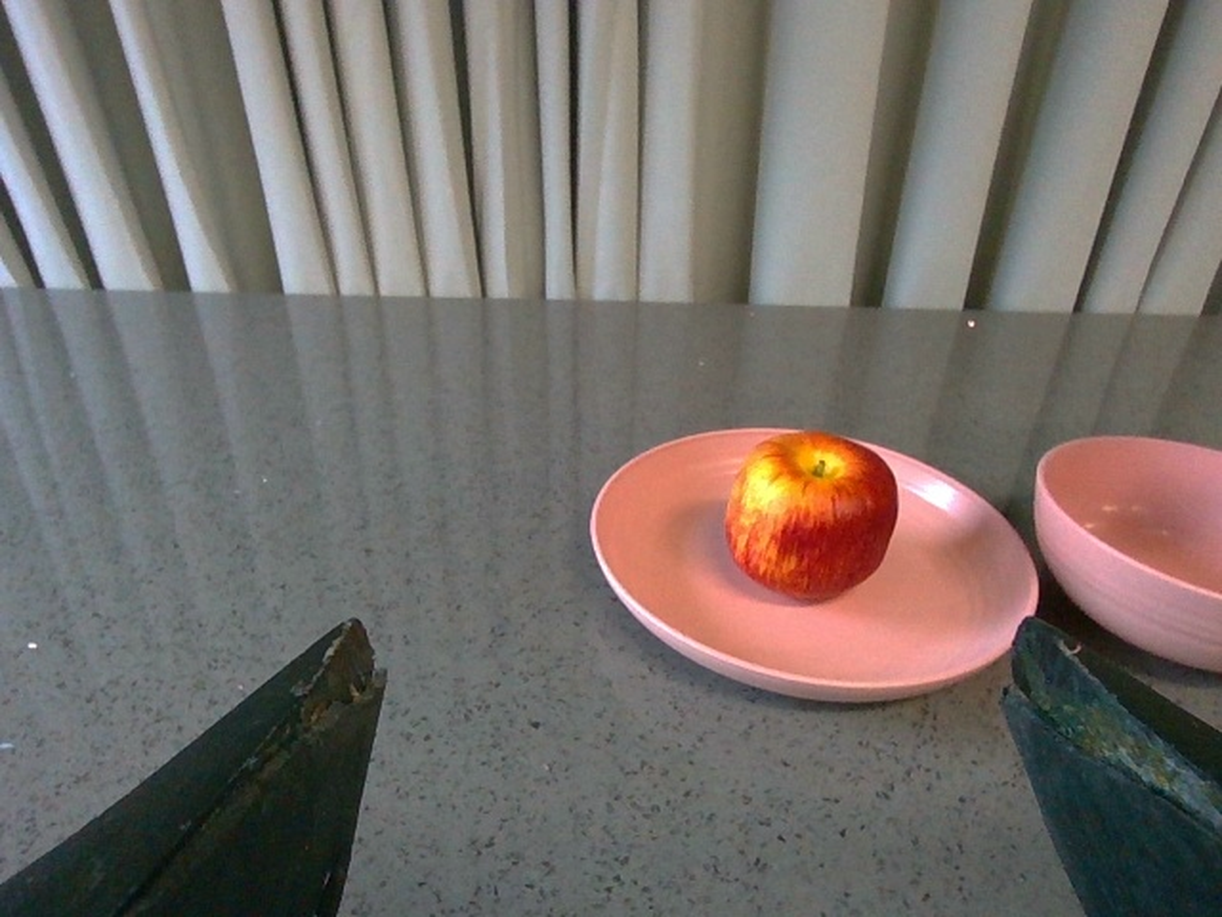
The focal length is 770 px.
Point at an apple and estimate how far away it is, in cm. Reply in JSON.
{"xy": [812, 512], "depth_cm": 30.2}
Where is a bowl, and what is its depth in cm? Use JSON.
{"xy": [1146, 575], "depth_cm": 27.6}
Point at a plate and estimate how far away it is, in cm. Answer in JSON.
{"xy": [764, 633], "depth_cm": 31.9}
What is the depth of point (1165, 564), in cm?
36.4
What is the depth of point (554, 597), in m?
0.342
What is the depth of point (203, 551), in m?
0.369
